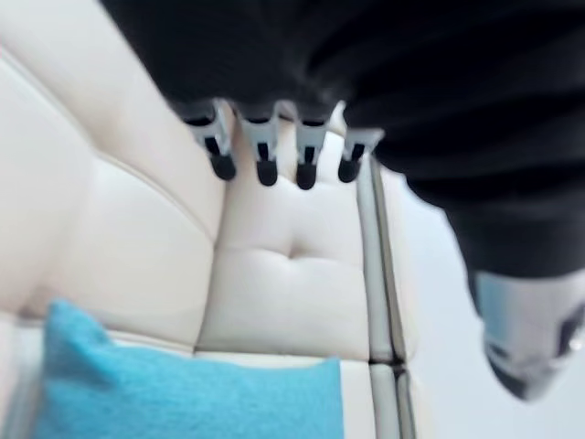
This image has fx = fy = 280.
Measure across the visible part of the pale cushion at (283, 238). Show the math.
Actual size ≈ 33.0 cm
Opposite edges: (221, 234), (361, 243)
Size in pixels = √((361 − 221)² + (243 − 234)²) = 140 px
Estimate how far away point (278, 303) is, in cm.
52.8
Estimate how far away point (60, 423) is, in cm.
21.5
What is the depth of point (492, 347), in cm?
16.6
